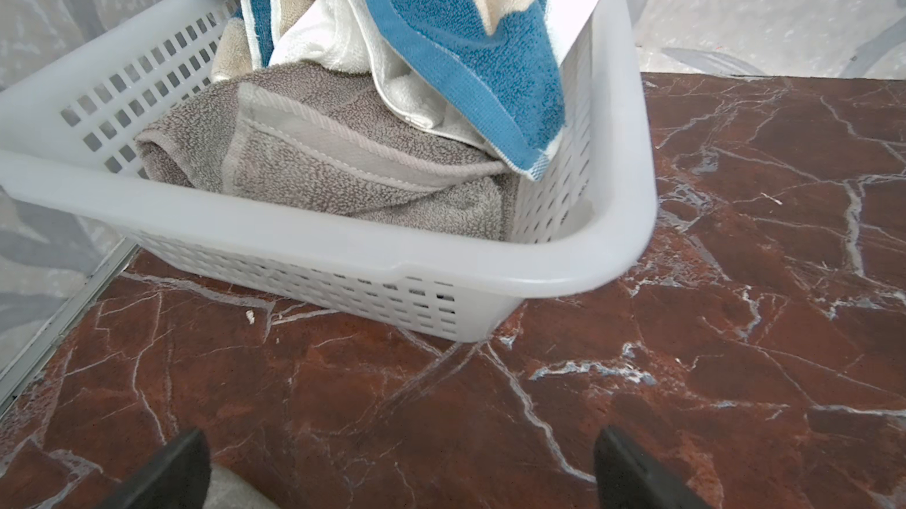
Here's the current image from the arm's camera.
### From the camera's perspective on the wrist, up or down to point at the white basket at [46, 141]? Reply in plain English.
Should be up.

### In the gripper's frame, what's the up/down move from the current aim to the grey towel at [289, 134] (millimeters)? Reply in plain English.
Jog 50 mm up.

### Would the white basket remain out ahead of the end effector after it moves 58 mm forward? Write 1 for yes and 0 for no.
1

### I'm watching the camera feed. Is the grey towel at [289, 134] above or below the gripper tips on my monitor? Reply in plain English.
The grey towel at [289, 134] appears above the gripper tips in the image.

